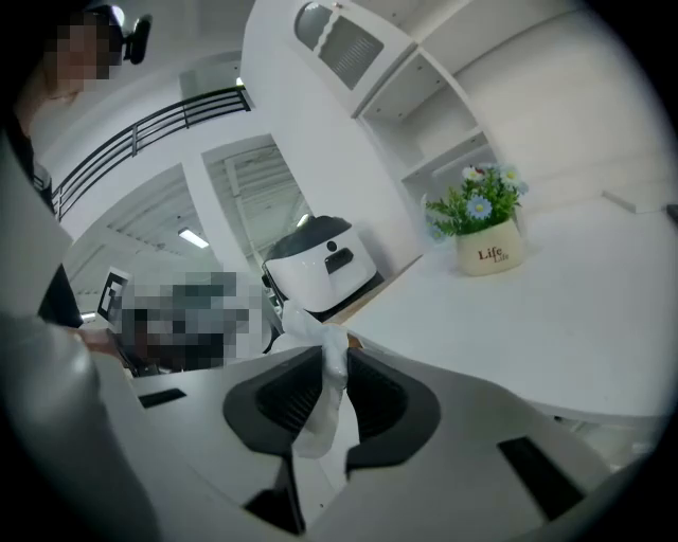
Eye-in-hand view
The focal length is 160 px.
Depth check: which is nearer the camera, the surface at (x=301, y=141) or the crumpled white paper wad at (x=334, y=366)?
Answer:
The crumpled white paper wad at (x=334, y=366).
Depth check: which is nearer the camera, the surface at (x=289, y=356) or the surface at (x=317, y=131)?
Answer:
The surface at (x=289, y=356).
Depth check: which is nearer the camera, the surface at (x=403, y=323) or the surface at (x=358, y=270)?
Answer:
The surface at (x=403, y=323).
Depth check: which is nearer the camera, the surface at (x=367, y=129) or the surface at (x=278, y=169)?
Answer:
The surface at (x=367, y=129).
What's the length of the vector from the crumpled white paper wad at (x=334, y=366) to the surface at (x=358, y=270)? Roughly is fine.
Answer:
0.74 meters.
